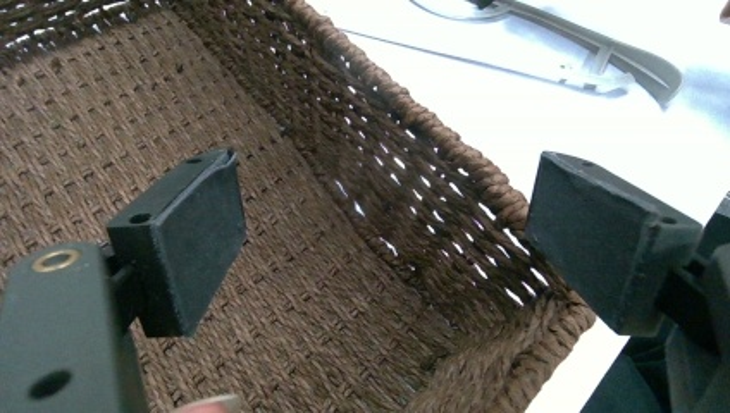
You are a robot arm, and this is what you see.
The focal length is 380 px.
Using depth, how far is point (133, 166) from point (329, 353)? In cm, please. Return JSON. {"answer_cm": 17.8}
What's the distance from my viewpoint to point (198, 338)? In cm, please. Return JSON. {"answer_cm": 20.1}
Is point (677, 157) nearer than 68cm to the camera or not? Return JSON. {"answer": true}
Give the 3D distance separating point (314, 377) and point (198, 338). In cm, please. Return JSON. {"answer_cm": 6.6}
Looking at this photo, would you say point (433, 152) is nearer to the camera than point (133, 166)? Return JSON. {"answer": true}
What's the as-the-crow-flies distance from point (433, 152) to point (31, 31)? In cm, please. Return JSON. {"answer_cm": 33.2}
